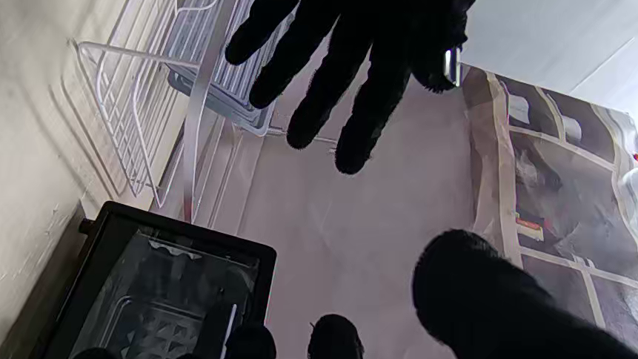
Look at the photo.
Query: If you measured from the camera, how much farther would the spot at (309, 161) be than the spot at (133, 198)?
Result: I'd say 14.8 inches.
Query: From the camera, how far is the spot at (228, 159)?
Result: Looks like 31.5 inches.
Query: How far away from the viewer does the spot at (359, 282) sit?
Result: Around 28.2 inches.
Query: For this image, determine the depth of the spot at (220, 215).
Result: Somewhere near 29.0 inches.
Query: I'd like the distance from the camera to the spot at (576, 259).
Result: It's 30.9 inches away.
